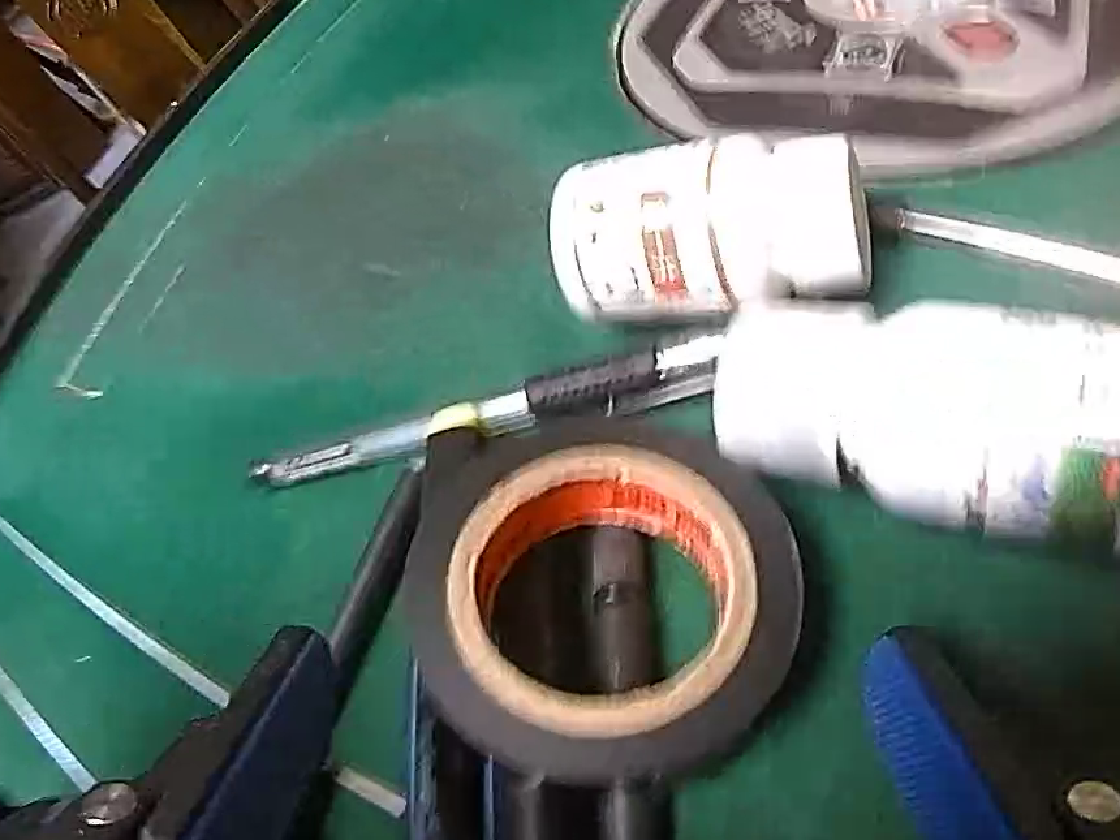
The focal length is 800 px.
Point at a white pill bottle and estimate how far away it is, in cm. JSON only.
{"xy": [736, 220], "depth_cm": 14.9}
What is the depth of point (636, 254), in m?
0.158
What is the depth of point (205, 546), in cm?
20.2
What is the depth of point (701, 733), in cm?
11.3
